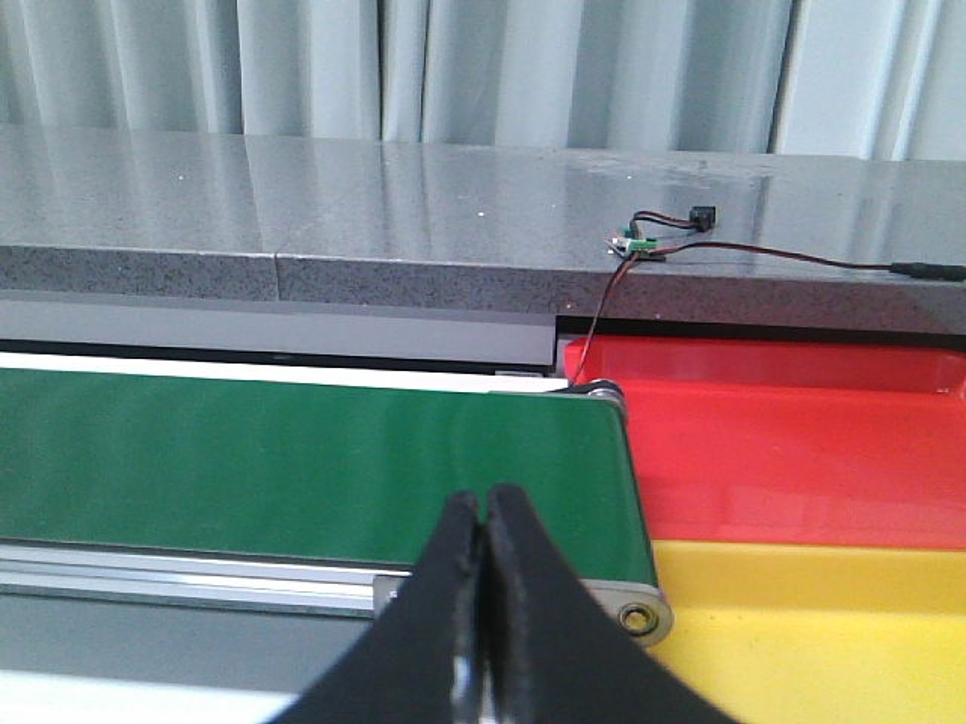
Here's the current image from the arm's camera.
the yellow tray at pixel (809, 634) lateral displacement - right 0.152 meters
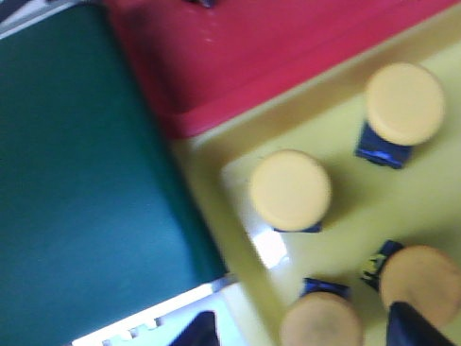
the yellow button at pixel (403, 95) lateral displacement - right 0.045 meters
